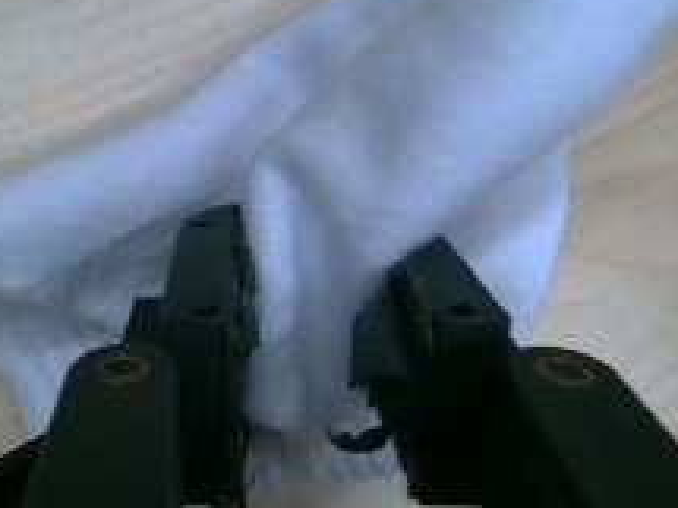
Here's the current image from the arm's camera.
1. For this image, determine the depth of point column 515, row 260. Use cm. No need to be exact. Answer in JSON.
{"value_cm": 11}
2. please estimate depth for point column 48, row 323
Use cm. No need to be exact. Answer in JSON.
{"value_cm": 10}
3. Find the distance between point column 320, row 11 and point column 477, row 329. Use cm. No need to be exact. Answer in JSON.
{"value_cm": 6}
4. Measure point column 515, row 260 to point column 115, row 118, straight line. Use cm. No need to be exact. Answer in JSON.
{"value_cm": 7}
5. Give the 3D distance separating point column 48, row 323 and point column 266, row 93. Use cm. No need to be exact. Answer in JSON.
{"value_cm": 5}
